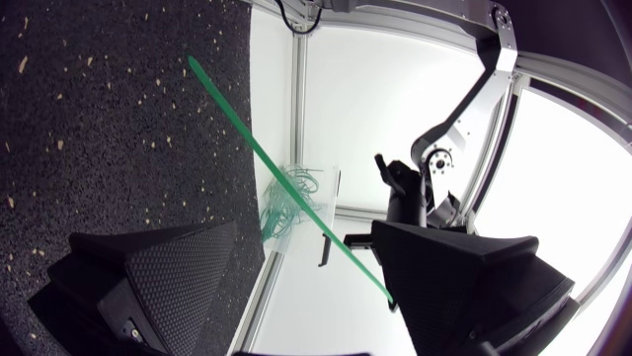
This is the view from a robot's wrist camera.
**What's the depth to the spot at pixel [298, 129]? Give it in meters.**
It's 0.763 m away.

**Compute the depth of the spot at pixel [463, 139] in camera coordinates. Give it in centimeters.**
I'd estimate 26.1 cm.

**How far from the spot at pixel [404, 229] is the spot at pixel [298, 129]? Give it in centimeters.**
Best guess: 70.7 cm.

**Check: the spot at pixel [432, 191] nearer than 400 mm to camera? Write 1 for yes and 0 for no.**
1

